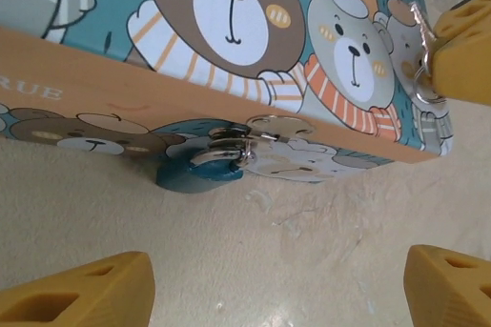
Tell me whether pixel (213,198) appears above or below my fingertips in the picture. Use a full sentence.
In the picture, pixel (213,198) is above the fingertips.
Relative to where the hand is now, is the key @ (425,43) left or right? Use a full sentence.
With respect to the fingers, the key @ (425,43) is located on the right.
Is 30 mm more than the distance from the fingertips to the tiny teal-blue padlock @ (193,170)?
No.
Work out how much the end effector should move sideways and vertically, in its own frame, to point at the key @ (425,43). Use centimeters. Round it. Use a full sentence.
To line the gripper up with the key @ (425,43) in its own frame, it should move 5 cm to the right and 4 cm up.
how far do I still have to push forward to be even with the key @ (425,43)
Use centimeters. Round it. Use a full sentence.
Along where the gripper points, the separation between its tips and the key @ (425,43) is 6 cm.
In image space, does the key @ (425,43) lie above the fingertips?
Yes.
